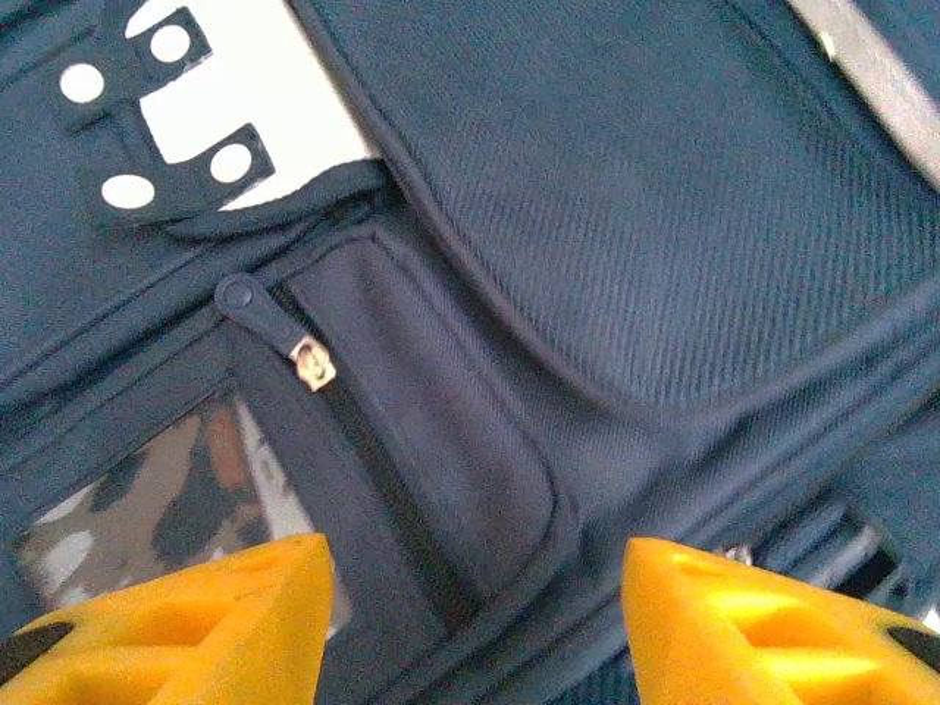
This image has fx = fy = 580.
1. If each object's y is its pixel distance from the top edge of the image, which is farther from zero, the grey reflective strip or the zip seen at (272, 316)?
the zip
2. Seen through the front of a slide of this image, which side holds the grey reflective strip, left or right?
right
3. If the gripper and the grey reflective strip were listed in the camera's left-to-right order, would the grey reflective strip come first?
no
4. If this image were a map with north pointing up, which of the zip seen at (272, 316) or the grey reflective strip would lie further north?
the grey reflective strip
